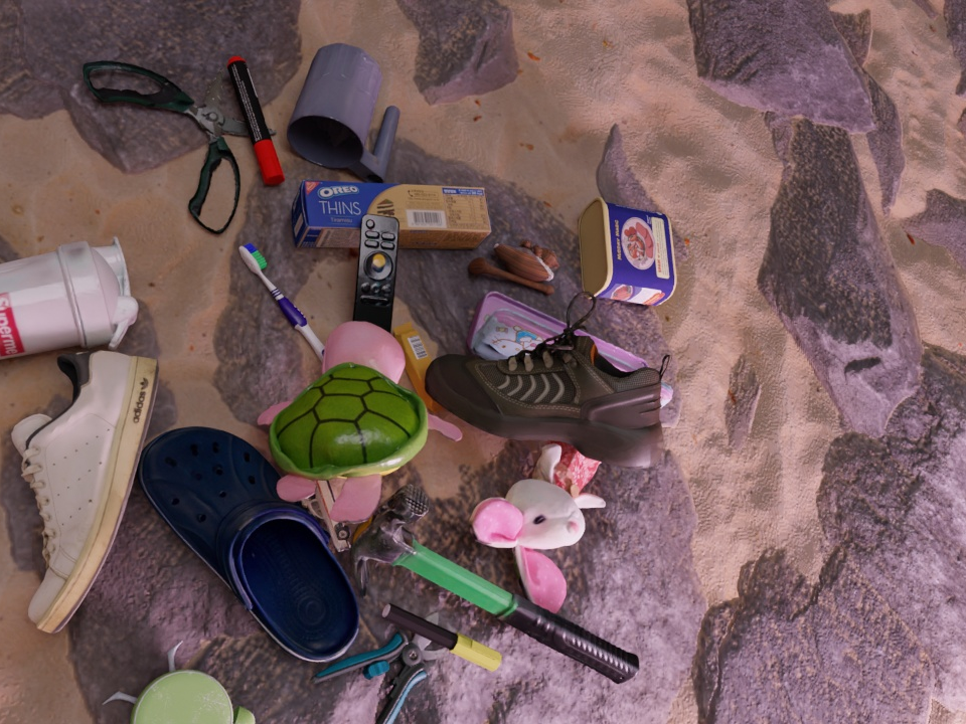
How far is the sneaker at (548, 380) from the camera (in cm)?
87.1
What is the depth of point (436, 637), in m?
0.849
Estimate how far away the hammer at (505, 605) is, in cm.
86.0
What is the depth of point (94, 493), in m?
0.722
